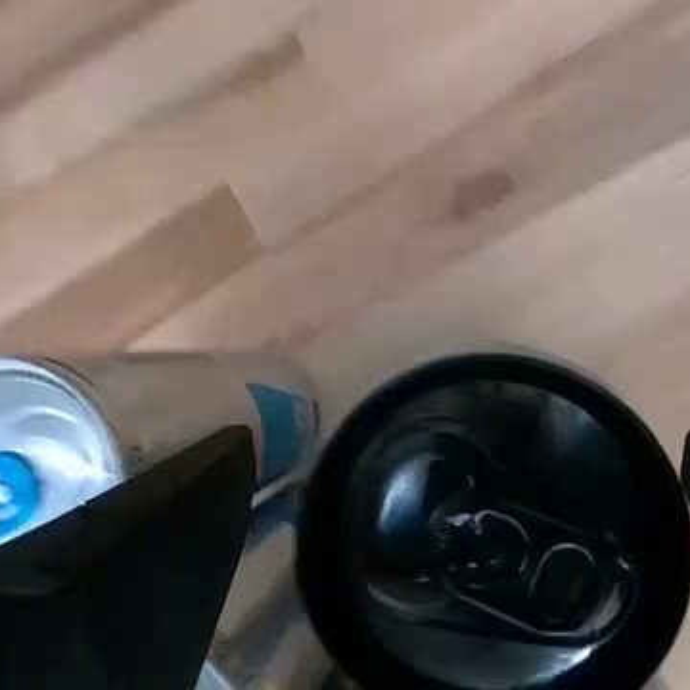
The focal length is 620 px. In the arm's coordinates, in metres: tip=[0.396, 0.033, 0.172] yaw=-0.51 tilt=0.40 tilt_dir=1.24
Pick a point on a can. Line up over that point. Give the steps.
Can: at (12, 434)
Spot straight below the gripper: (477, 396)
Error right in the picture ≈ -0.089 m
Error up in the picture ≈ 0.002 m
Picture right, in the arm's axes = (cos(yaw), sin(yaw)) = (cos(-0.51), sin(-0.51)) = (0.873, -0.488)
Picture up, in the arm's axes = (-sin(yaw), cos(yaw)) = (0.488, 0.873)
Move = error right × picture right + error up × picture up = -0.089 × (0.873, -0.488) + 0.002 × (0.488, 0.873) = (-0.077, 0.045) m
New position = tip + move = (0.396, 0.033) + (-0.077, 0.045) = (0.319, 0.078) m
Distance to move = √((-0.077)² + 0.045²) = 0.089 m
Lined up already (within 0.02 m)? 0.089 ≥ 0.02, so no
